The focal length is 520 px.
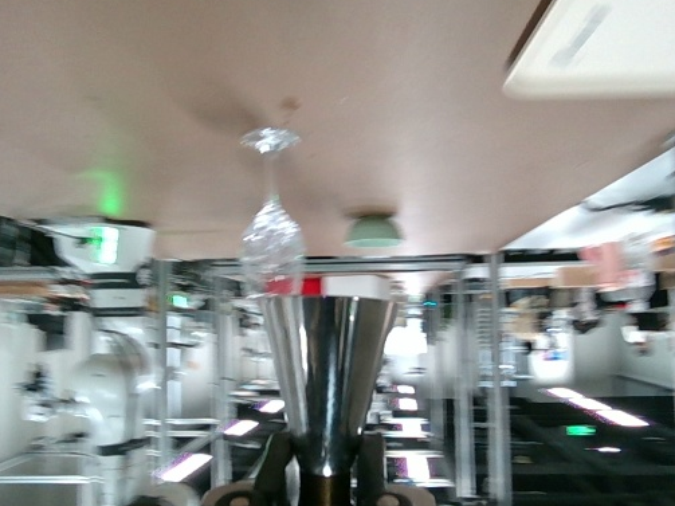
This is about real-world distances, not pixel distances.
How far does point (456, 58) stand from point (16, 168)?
0.636 meters

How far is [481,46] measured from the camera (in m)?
0.435

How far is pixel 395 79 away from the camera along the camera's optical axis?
49.6 centimetres

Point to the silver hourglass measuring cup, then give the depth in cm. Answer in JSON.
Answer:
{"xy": [325, 361], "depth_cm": 13.9}

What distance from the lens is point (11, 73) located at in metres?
0.479

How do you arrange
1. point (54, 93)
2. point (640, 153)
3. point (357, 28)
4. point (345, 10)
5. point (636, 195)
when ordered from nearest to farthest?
point (345, 10), point (357, 28), point (54, 93), point (640, 153), point (636, 195)

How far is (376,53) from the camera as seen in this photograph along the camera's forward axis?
44.5 cm

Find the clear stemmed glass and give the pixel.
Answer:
(273, 232)

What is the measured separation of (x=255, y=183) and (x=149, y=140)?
0.757 feet

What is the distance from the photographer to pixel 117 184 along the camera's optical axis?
860 millimetres

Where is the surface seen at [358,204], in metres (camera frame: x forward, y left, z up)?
(1.032, -0.043, 0.094)

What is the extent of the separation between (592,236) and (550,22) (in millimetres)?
1338

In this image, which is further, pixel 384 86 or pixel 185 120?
pixel 185 120

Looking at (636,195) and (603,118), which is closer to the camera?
(603,118)

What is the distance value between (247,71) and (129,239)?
798mm

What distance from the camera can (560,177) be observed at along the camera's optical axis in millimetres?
847

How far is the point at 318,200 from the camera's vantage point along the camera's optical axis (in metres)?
1.001

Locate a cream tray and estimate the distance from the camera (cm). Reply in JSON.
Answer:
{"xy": [650, 26], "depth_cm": 40.0}

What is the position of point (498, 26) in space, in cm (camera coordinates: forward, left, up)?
(40.5, -12.4, 17.4)

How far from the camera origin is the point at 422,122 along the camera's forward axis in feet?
1.987
